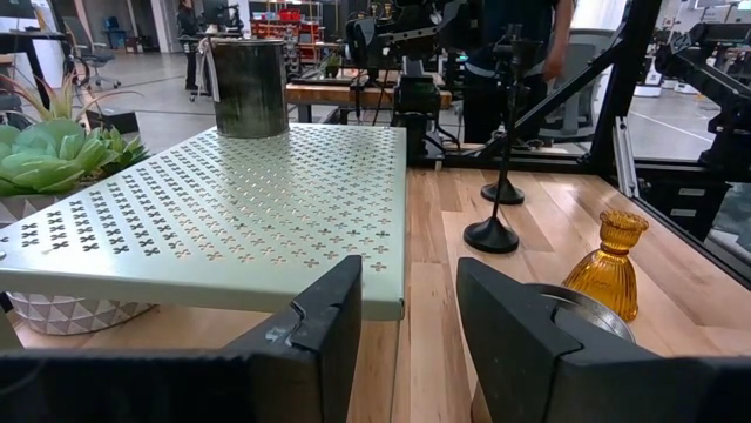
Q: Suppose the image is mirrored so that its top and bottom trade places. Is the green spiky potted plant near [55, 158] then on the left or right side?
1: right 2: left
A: 2
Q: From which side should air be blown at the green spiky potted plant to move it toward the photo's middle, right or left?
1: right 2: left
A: 2
